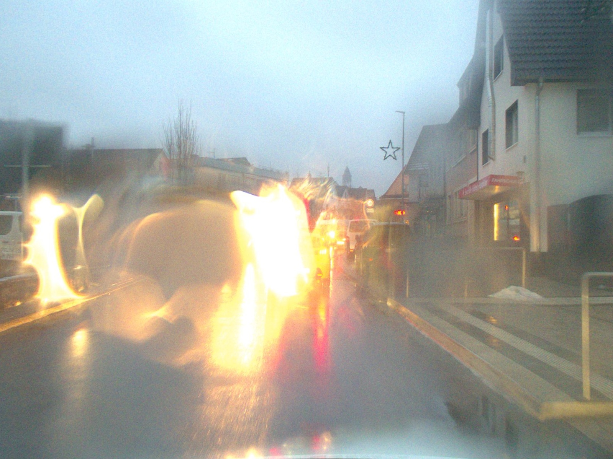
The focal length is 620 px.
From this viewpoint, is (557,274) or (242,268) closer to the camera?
(557,274)

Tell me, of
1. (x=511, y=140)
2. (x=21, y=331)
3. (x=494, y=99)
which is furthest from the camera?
(x=494, y=99)

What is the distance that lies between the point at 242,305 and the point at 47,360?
17.7ft

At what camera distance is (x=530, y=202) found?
715 inches

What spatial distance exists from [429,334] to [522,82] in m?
11.5

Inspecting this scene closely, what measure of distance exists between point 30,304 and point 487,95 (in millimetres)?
19026

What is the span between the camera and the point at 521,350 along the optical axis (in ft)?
23.1

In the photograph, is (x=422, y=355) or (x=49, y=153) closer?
(x=422, y=355)

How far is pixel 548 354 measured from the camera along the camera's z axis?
6.81m

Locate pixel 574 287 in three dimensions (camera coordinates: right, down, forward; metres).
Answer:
(6.43, 1.34, 14.65)

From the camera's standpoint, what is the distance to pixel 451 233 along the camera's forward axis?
120ft

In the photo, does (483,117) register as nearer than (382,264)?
No

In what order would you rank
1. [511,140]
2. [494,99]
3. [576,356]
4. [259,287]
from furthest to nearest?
[494,99], [511,140], [259,287], [576,356]

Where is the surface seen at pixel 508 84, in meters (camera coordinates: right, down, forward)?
(6.93, -4.72, 20.93)

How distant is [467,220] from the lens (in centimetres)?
3027

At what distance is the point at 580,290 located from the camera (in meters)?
14.3

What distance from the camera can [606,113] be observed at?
1835 cm

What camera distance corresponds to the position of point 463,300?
12.2 metres

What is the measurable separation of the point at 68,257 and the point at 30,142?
3.77 meters

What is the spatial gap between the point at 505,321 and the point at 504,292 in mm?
3827

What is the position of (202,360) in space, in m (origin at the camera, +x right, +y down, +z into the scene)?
(-1.19, 1.43, 7.17)

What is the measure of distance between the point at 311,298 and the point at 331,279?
720 mm

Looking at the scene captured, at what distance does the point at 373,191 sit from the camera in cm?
4772
